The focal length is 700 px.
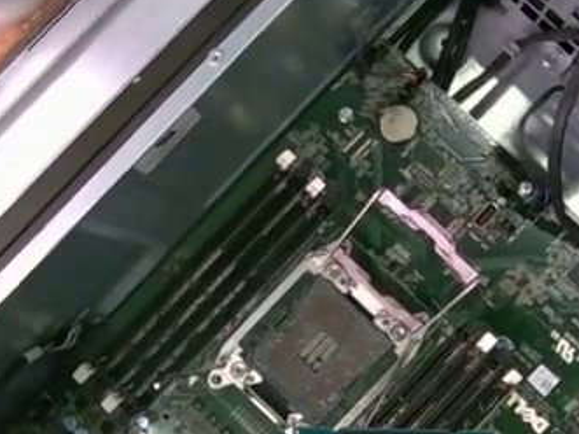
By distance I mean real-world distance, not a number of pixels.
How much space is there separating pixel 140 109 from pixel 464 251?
0.197 meters

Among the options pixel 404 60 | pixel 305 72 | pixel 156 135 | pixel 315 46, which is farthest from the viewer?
pixel 404 60

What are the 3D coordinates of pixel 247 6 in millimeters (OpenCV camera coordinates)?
(-13, -65, 221)

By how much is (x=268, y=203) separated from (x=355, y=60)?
87 mm

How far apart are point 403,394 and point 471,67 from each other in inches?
7.17

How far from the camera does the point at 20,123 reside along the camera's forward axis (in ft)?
1.336

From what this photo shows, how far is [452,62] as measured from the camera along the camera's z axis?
0.376 m

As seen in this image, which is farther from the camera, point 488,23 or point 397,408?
point 488,23

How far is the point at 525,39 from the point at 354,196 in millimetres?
128

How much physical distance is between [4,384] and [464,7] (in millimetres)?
296

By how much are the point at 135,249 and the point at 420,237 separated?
142 millimetres

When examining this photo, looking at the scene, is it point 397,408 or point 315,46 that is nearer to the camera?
point 315,46

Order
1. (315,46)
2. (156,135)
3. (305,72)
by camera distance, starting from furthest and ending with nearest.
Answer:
1. (305,72)
2. (315,46)
3. (156,135)

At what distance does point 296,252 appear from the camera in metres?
0.360

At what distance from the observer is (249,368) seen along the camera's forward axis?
0.353m

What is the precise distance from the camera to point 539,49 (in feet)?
1.226

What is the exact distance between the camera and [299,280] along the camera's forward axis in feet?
1.174

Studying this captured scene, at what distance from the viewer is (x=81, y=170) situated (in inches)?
8.68

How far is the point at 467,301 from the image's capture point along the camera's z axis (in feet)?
1.151

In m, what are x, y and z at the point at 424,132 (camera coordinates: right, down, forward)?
(0.071, -0.044, 0.364)

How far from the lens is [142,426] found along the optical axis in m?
0.352

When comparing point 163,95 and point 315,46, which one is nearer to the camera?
point 163,95

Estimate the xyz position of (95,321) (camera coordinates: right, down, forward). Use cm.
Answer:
(-9.9, 5.4, 36.3)
